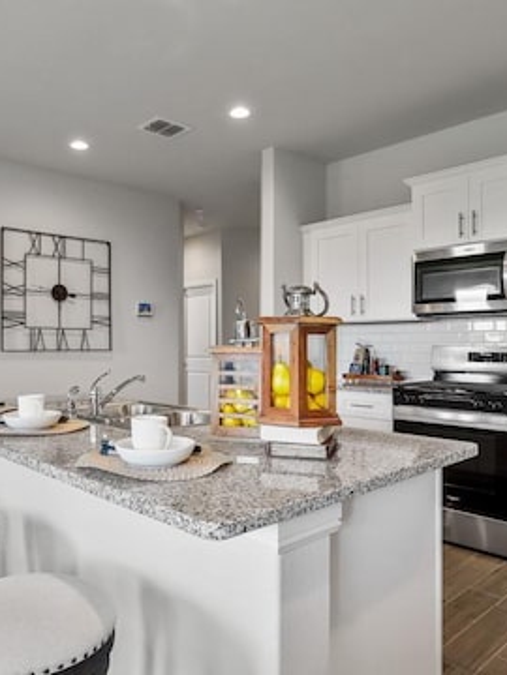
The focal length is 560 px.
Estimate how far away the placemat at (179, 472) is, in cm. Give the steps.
Edges: (76, 467), (232, 461)
Real span ~ 35.6 cm
Span in the image = sqrt((232 - 76)**2 + (467 - 461)**2) = 156 px
Distance = focal length * real span / span in the image = 560 * 35.6 / 156 = 127.8 cm
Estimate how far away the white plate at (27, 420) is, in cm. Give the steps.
Edges: (0, 420), (61, 417)
Real span ~ 19.8 cm
Span in the image = sqrt((61 - 0)**2 + (420 - 417)**2) = 61 px
Distance = focal length * real span / span in the image = 560 * 19.8 / 61 = 181.8 cm
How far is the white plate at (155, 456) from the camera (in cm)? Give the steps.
Edges: (114, 450), (197, 446)
Real span ~ 18.4 cm
Span in the image = sqrt((197 - 114)**2 + (450 - 446)**2) = 83 px
Distance = focal length * real span / span in the image = 560 * 18.4 / 83 = 124.1 cm
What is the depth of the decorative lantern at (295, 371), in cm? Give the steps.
Edges: (300, 316), (300, 427)
Real span ~ 27.3 cm
Span in the image = 427 - 316 = 111 px
Distance = focal length * real span / span in the image = 560 * 27.3 / 111 = 137.7 cm
